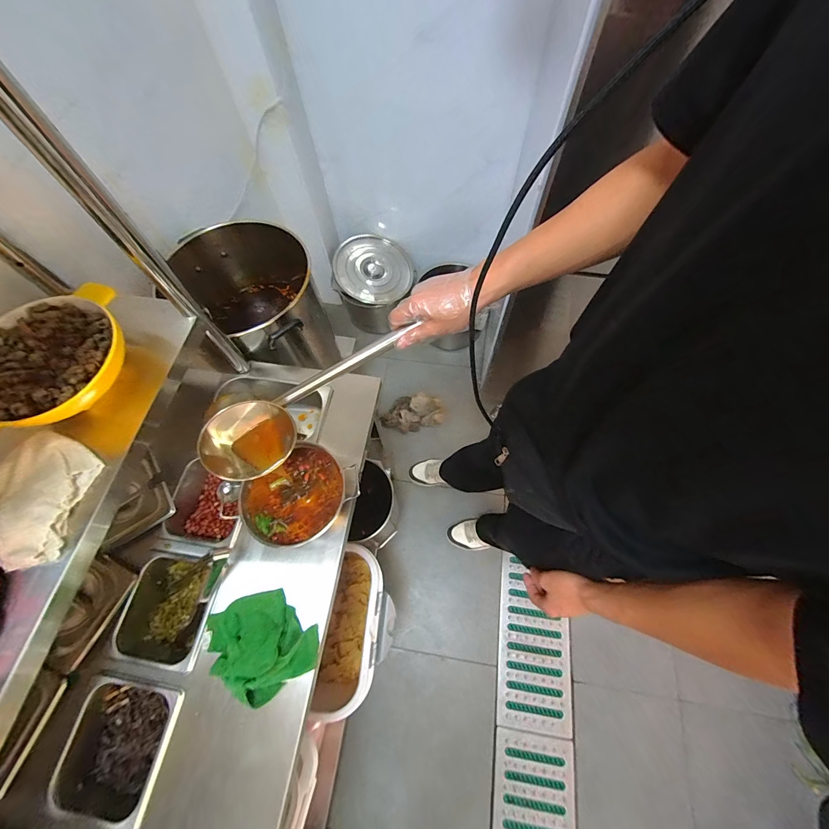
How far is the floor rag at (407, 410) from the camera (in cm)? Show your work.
Edge pixels: (380, 422), (442, 404)
Actual span ≈ 29.1 cm
Span in the image = √((442 - 380)² + (422 - 404)²) = 65 px
Focal length ≈ 350 px
Distance from the camera = focal length × actual span / span in the image = 350 × 29.1 / 65 = 156.7 cm
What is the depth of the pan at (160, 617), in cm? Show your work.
Edge pixels: (184, 557), (146, 662)
Actual span ≈ 20.8 cm
Span in the image = √((184 - 146)² + (662 - 557)²) = 112 px
Distance from the camera = focal length × actual span / span in the image = 350 × 20.8 / 112 = 65.0 cm
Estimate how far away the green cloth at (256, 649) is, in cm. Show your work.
Edge pixels: (228, 689), (316, 625)
Actual span ≈ 17.9 cm
Span in the image = √((316 - 228)² + (689 - 625)²) = 109 px
Distance from the camera = focal length × actual span / span in the image = 350 × 17.9 / 109 = 57.5 cm
